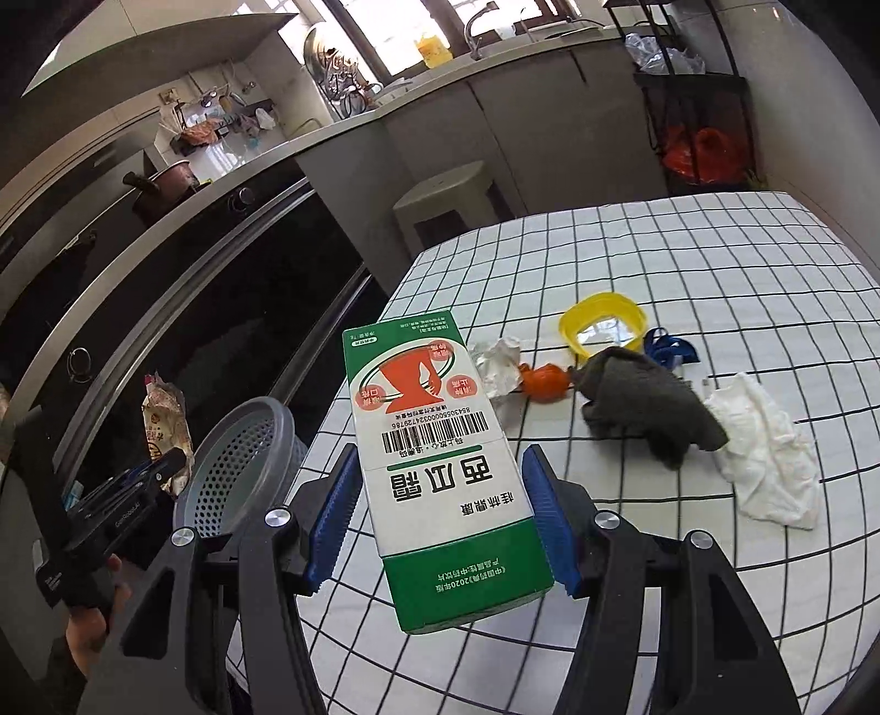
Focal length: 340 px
Estimate the green-and-white cardboard box's real width, not how big it looks in the image. Measure in inches. No need to be exact. Leave out the unit.
2
Which of the checked tablecloth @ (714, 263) or the dark grey rag is the shorter distance from the camera?
dark grey rag
What's the range from the camera to the green-and-white cardboard box (inches)? No need to be exact. Leave out the unit.
4
